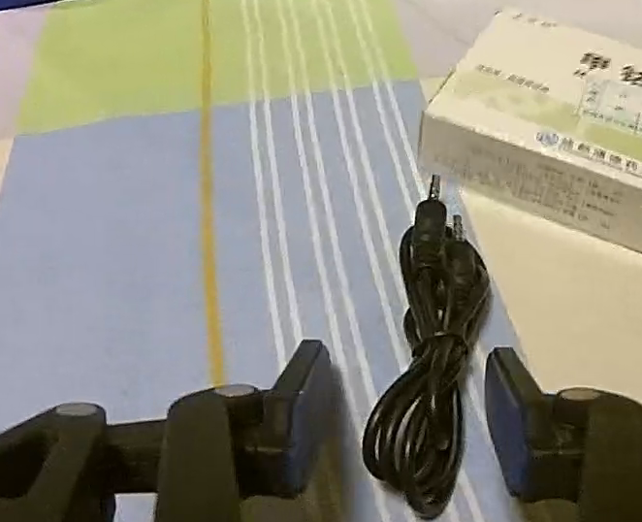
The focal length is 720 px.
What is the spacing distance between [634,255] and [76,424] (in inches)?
6.46

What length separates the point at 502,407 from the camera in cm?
12.7

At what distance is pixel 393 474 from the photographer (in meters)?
0.15

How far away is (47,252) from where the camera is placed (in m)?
0.20

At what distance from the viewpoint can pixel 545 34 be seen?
0.22 meters

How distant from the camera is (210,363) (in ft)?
0.59

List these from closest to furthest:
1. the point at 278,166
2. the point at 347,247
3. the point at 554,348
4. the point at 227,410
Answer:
1. the point at 227,410
2. the point at 554,348
3. the point at 347,247
4. the point at 278,166

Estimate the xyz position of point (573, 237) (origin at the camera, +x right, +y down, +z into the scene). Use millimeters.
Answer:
(74, -6, 203)

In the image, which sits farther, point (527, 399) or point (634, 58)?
point (634, 58)

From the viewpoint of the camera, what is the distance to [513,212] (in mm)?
210

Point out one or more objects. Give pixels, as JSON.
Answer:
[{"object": "coiled black cable", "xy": [433, 392]}]

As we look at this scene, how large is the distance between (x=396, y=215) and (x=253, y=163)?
49 millimetres

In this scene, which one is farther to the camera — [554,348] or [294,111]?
[294,111]

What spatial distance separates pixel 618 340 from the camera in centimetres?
18.0

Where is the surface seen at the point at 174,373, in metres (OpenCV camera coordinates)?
(-0.037, 0.028, 0.179)

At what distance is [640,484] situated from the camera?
0.07 m

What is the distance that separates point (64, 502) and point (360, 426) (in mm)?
98

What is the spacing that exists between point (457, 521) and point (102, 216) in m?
0.13
